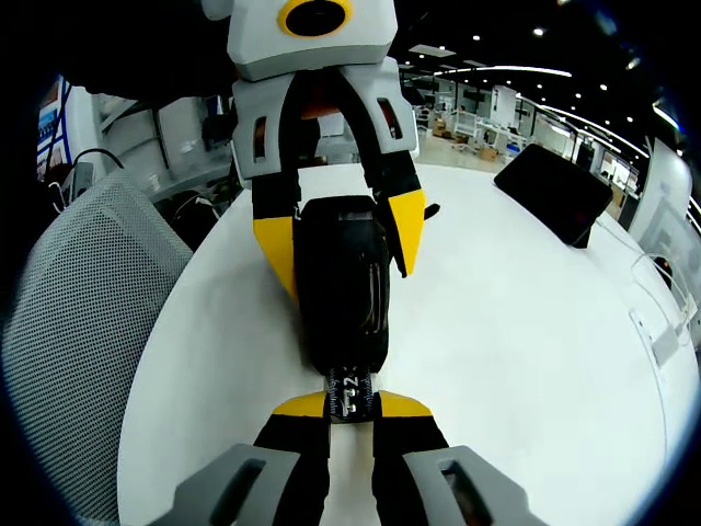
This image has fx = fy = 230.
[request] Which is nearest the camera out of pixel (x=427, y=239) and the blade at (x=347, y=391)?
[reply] blade at (x=347, y=391)
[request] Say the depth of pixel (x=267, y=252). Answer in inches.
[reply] 4.6
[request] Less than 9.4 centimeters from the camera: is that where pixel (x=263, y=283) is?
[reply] no
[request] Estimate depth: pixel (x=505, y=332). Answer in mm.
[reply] 153
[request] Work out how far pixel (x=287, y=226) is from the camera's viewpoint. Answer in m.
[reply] 0.113
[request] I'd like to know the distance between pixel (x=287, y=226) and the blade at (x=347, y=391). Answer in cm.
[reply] 9.4
